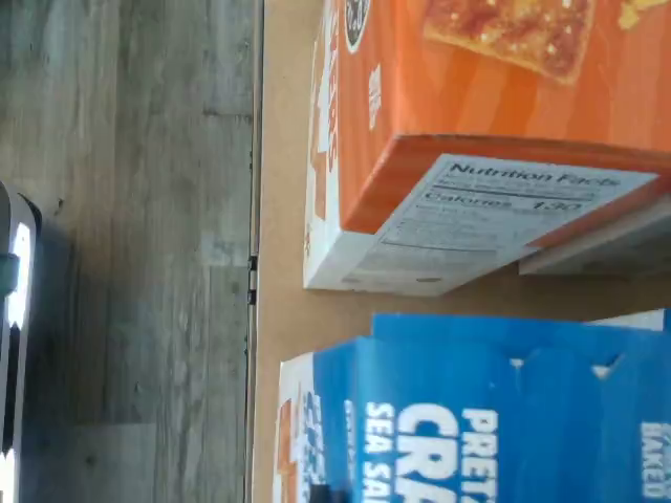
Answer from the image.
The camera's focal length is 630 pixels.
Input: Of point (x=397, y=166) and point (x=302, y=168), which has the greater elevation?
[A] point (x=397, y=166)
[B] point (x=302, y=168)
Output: [A]
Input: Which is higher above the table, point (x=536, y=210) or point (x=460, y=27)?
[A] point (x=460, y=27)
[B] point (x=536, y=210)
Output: [A]
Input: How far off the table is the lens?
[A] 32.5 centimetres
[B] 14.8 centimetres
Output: [A]
